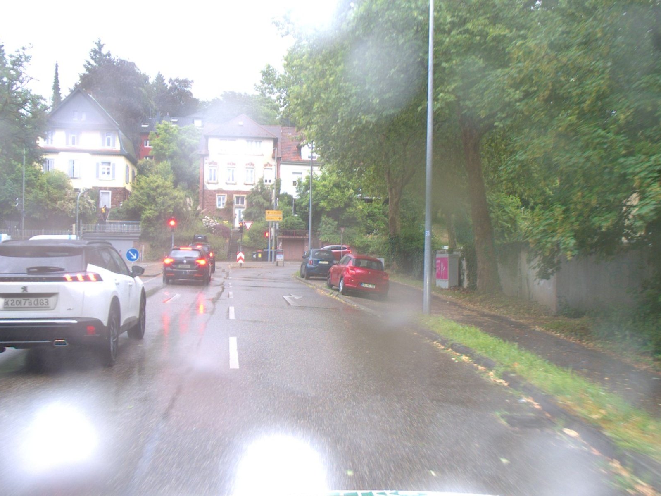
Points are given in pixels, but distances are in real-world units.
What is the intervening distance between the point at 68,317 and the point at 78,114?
73805 millimetres

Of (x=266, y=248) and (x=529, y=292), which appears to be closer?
(x=529, y=292)

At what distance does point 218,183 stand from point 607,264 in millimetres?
59661

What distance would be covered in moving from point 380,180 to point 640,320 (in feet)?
99.5

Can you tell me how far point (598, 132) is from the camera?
45.9ft

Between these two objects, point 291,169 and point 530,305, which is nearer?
point 530,305

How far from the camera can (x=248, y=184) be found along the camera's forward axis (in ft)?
255

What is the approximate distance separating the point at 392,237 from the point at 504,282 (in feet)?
45.0

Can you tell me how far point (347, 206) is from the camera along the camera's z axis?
239 ft

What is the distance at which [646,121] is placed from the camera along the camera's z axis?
14609mm

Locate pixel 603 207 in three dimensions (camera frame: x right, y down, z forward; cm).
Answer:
(628, -89, 1523)

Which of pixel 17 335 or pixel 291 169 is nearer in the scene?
pixel 17 335

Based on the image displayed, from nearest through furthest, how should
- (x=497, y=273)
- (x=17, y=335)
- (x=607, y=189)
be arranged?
(x=17, y=335) → (x=607, y=189) → (x=497, y=273)

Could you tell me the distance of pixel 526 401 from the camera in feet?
23.3

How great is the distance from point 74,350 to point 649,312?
1262cm

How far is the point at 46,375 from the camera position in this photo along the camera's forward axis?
24.6 feet

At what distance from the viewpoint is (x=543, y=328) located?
18475 millimetres

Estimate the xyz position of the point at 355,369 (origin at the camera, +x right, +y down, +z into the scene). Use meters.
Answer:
(0.32, 1.50, 8.64)

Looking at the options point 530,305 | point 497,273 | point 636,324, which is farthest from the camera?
point 497,273

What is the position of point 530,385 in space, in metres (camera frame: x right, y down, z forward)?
(2.30, 1.51, 7.65)

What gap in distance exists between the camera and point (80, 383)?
745cm

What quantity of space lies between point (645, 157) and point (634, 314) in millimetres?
4696

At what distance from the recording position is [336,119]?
22216 mm
